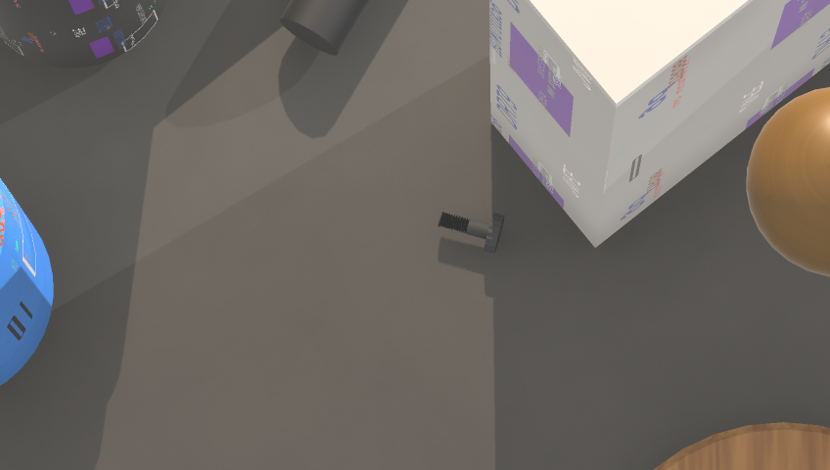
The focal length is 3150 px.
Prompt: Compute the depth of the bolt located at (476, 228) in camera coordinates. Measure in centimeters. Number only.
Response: 113.2

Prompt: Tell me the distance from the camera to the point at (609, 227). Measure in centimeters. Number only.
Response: 112.1

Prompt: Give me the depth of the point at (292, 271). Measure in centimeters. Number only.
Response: 114.1

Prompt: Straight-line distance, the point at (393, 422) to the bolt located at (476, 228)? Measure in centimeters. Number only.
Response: 7.6

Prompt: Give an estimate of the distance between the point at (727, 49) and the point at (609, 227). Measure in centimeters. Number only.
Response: 15.2

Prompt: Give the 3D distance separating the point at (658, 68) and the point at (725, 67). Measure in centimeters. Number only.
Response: 7.4

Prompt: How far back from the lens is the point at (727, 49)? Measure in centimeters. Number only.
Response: 98.3

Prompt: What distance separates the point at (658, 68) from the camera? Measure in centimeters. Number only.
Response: 93.8

